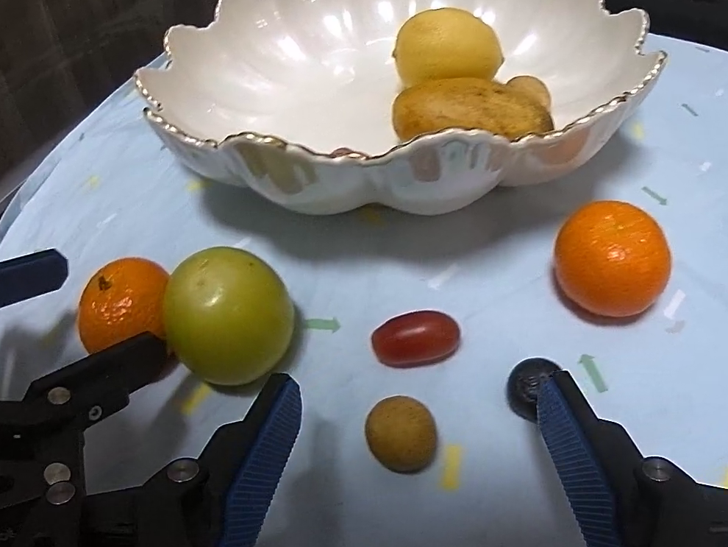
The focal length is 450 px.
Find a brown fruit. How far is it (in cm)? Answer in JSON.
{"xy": [470, 110], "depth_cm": 19.3}
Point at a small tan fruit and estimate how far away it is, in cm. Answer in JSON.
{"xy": [401, 433], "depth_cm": 12.3}
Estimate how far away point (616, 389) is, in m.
0.143
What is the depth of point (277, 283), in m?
0.147
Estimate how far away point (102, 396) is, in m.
0.102
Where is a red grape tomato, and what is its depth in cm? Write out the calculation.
Position in the image: (415, 338)
Endpoints: (371, 347), (459, 331)
Span in pixels = √((459 - 371)² + (347 - 331)²) = 89 px
Actual span ≈ 3.1 cm
Distance = focal length · actual span / span in pixels = 450 · 3.1 / 89 = 15.7 cm
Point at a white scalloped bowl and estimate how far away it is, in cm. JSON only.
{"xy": [235, 68], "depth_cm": 26.2}
